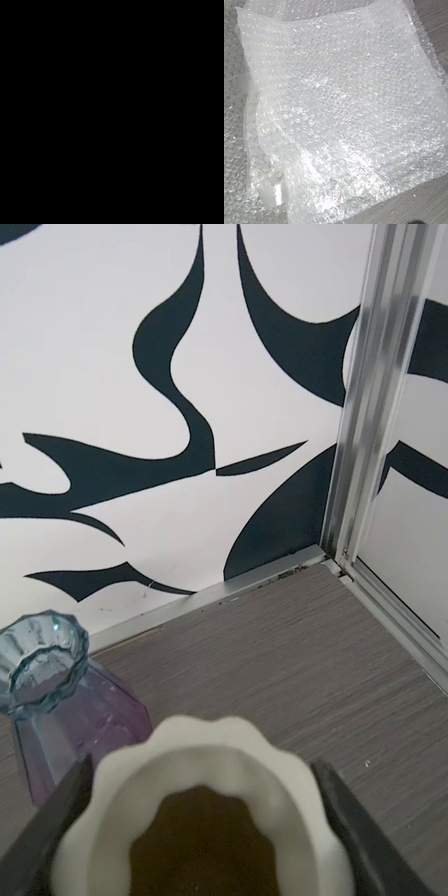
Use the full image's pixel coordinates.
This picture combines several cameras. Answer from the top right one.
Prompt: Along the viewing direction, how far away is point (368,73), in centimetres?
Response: 38.2 cm

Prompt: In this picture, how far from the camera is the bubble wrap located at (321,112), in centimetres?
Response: 33.7 cm

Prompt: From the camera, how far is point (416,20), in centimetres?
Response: 48.9 cm

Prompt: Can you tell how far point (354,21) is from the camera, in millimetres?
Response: 406 mm

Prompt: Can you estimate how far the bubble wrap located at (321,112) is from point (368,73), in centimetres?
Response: 9.4 cm

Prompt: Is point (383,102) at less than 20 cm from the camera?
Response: No

